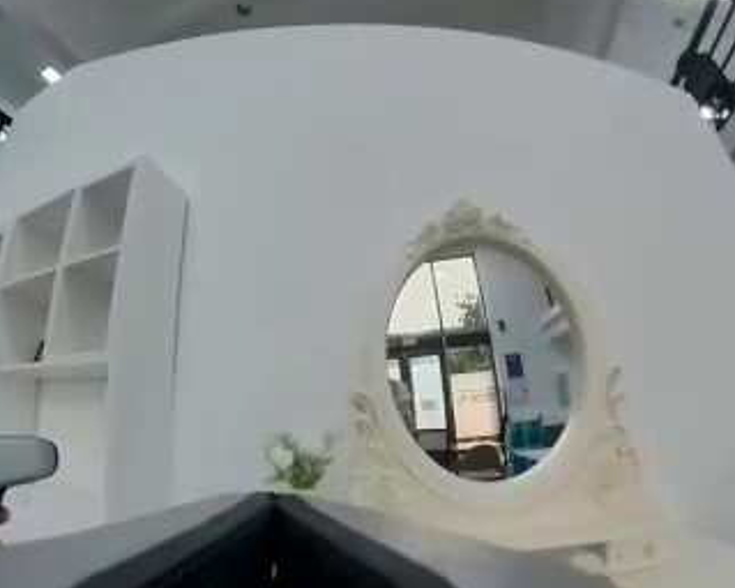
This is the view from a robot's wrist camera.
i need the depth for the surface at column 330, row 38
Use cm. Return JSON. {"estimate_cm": 133.9}
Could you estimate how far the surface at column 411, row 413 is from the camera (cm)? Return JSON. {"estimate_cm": 79.8}
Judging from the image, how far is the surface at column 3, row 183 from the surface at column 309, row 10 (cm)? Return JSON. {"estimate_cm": 387.9}
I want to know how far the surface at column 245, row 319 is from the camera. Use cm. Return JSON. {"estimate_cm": 92.9}
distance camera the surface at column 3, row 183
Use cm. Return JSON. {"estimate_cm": 151.8}
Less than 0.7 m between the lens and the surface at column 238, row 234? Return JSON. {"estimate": false}
